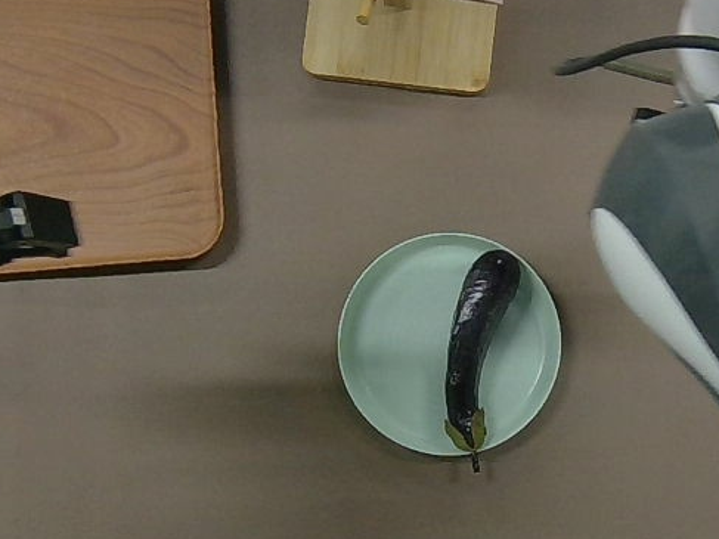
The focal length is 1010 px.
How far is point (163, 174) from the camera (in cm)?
85.1
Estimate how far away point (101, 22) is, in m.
0.872
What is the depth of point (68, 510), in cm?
83.7
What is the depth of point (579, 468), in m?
0.843
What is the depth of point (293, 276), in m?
0.853
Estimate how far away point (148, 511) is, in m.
0.842
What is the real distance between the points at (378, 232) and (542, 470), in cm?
24.4
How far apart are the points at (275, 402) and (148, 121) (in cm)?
26.3
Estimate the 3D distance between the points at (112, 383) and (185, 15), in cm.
32.3
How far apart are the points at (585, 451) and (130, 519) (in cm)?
38.4
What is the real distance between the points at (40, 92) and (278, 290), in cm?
26.6
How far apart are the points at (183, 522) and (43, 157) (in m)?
0.331
